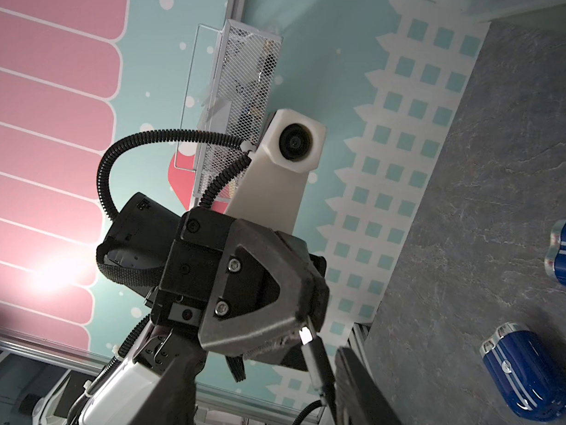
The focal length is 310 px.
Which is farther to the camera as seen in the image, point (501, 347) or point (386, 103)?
point (386, 103)

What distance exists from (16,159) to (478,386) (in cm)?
91.4

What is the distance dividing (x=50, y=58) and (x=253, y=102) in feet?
1.523

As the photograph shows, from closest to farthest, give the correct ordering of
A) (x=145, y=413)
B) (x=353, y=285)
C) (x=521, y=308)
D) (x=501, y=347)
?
(x=145, y=413), (x=501, y=347), (x=521, y=308), (x=353, y=285)

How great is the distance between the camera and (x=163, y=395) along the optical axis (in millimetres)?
75

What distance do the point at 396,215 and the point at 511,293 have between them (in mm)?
335

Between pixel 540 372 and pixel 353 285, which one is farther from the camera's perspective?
pixel 353 285

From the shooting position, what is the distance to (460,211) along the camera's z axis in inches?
18.66

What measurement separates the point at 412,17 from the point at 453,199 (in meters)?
0.325

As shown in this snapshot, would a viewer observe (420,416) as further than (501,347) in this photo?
Yes

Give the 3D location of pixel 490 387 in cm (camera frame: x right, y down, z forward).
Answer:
(22.1, 17.5, 35.4)

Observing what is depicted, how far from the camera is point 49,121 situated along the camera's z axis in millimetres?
627

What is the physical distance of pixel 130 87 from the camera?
606mm

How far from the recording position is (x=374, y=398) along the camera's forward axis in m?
0.077

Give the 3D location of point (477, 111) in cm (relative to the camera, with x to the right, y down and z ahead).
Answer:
(29.5, -14.5, 49.1)

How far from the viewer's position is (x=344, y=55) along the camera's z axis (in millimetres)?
593

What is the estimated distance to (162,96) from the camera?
610mm

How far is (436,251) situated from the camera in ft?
1.677

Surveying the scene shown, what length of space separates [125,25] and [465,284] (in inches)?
27.97

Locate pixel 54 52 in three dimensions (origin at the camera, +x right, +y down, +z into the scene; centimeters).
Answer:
(-46.7, -30.3, 58.8)

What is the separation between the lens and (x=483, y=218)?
0.426 meters

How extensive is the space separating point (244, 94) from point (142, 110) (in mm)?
281

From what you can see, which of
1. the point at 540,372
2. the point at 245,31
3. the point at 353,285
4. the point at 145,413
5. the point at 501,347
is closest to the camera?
the point at 145,413
